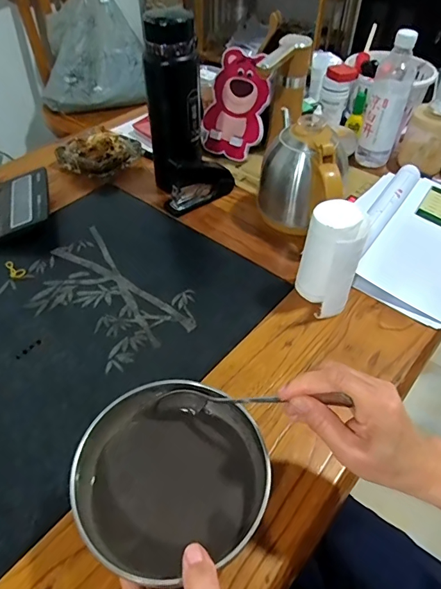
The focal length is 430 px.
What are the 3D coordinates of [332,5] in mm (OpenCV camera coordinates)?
(472, -1211, 1819)

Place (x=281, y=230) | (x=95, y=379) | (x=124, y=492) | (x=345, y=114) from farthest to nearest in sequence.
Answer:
(x=345, y=114) → (x=281, y=230) → (x=95, y=379) → (x=124, y=492)

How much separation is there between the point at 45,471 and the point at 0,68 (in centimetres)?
157.2

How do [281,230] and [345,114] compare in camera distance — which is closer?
[281,230]

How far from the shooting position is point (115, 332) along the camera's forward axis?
22.02 inches

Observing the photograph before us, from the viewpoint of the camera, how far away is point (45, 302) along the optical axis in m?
0.598

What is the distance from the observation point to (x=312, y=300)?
584 millimetres

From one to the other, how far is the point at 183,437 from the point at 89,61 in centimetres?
140.7

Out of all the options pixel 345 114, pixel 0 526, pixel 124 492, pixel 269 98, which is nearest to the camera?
pixel 124 492

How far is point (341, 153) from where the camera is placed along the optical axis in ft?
2.120

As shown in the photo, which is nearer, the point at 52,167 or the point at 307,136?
the point at 307,136

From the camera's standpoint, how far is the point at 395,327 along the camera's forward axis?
56.1cm

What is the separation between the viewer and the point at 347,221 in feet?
1.698

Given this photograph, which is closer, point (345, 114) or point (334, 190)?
point (334, 190)

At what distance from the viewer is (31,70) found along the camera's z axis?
158.9 centimetres

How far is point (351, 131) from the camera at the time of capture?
858 mm

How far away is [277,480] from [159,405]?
0.138 metres

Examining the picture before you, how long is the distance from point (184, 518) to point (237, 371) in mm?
188

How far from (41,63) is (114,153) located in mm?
1081

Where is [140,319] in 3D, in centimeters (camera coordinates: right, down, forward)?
(-10.6, 3.4, 57.4)

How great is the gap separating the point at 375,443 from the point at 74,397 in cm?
32.3

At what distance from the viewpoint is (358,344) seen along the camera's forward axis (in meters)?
0.539

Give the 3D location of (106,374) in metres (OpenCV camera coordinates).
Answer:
(-0.134, 0.094, 0.509)
